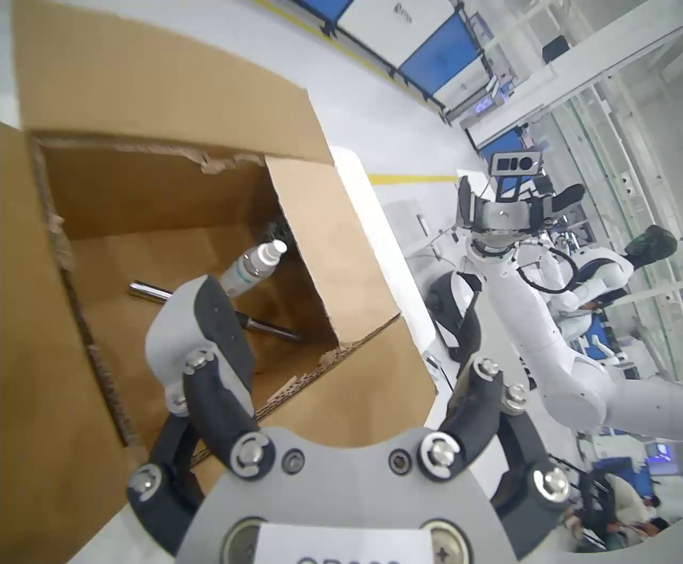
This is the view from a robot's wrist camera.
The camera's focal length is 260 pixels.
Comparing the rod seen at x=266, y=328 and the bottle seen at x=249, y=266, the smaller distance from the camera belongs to the bottle.
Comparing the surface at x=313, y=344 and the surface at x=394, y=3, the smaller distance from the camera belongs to the surface at x=313, y=344.
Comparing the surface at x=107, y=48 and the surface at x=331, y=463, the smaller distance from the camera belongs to the surface at x=331, y=463.
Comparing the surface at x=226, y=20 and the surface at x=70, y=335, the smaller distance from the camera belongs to the surface at x=70, y=335.
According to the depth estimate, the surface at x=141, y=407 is 0.25 m from the camera.
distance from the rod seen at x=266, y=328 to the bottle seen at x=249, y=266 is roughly 0.12 m
